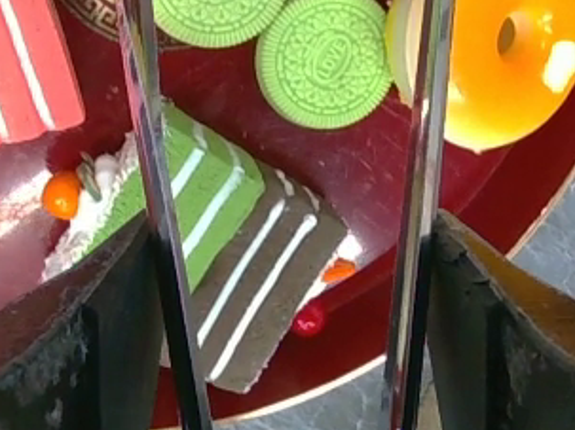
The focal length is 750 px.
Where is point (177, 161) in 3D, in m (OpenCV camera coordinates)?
(-0.030, -0.015, 0.201)

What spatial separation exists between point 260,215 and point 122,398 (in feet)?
0.36

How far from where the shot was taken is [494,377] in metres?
0.10

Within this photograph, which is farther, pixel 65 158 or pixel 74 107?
pixel 65 158

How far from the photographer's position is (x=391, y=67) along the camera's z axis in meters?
0.22

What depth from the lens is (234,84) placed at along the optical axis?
0.736ft

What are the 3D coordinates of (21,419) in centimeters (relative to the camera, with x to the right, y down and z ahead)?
(-2.5, 1.9, 7.2)

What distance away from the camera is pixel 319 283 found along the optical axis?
23.5 centimetres

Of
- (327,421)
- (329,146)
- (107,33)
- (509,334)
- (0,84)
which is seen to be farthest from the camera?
(327,421)

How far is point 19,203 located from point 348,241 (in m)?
0.11

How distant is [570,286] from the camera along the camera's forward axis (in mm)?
300

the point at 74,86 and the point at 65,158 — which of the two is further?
the point at 65,158

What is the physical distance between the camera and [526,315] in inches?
3.59

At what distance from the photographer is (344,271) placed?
23.7cm

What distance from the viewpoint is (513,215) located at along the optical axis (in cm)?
25.2

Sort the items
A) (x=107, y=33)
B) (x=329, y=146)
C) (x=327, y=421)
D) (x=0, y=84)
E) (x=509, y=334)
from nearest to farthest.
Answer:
(x=509, y=334)
(x=0, y=84)
(x=107, y=33)
(x=329, y=146)
(x=327, y=421)

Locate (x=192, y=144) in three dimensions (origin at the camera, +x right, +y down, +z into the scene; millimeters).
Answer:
(-25, -19, 201)

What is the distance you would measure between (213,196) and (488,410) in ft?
0.40

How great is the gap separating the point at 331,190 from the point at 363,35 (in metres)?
0.05

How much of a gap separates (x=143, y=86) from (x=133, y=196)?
71mm

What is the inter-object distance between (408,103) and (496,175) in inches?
2.33

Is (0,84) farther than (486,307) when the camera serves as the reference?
Yes

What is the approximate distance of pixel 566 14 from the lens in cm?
21.3
